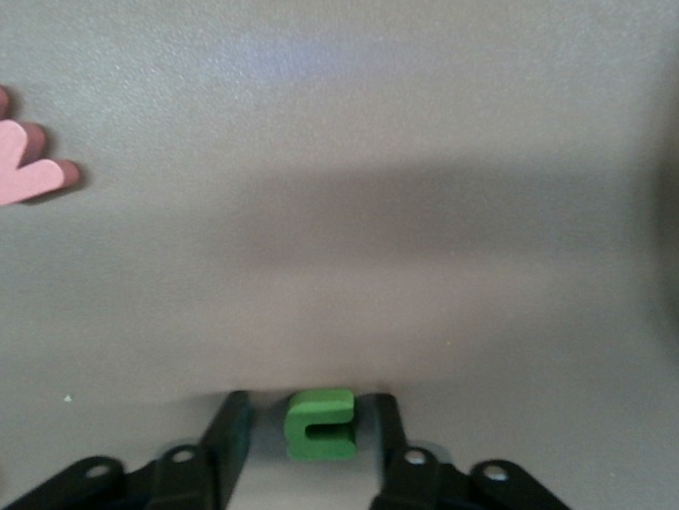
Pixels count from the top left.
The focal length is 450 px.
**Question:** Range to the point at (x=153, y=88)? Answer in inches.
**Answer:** 5.1in.

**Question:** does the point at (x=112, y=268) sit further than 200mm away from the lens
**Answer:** no

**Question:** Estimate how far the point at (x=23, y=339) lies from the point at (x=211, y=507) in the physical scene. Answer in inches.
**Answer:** About 3.5in, straight-line.

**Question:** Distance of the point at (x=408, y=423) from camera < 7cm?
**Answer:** no

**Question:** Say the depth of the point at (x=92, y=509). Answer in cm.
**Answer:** That's 9.9cm.

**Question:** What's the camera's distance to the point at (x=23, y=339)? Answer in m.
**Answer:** The camera is 0.151m from the point at (x=23, y=339).

